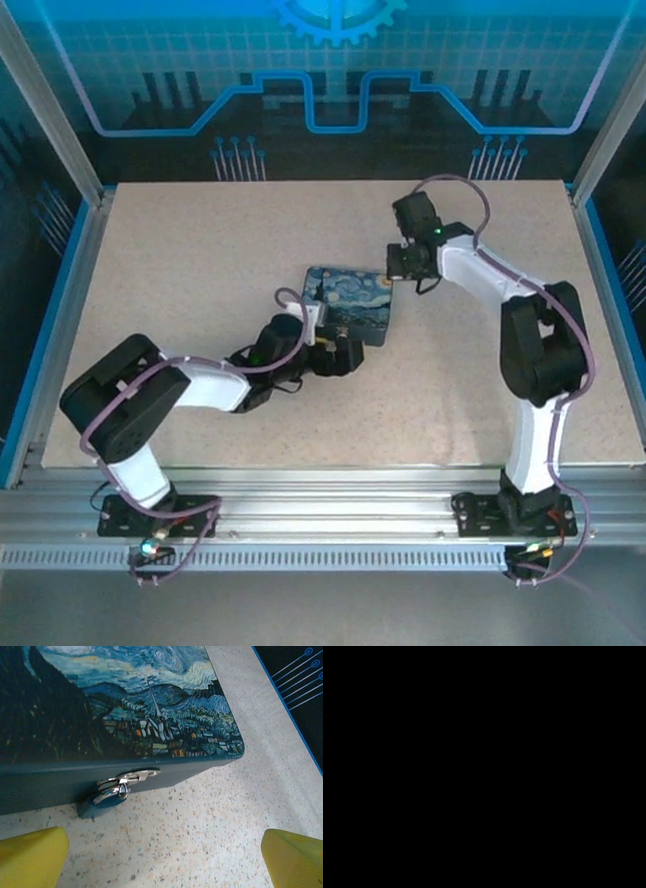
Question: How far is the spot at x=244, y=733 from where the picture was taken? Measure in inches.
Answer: 12.4

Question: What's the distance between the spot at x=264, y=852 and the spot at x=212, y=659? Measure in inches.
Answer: 13.7

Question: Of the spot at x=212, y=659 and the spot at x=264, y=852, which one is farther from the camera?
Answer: spot at x=212, y=659

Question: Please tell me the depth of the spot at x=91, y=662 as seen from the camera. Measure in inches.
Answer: 3.3

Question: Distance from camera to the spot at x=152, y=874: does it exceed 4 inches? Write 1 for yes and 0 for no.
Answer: 1

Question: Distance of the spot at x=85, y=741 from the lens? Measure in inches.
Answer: 2.7

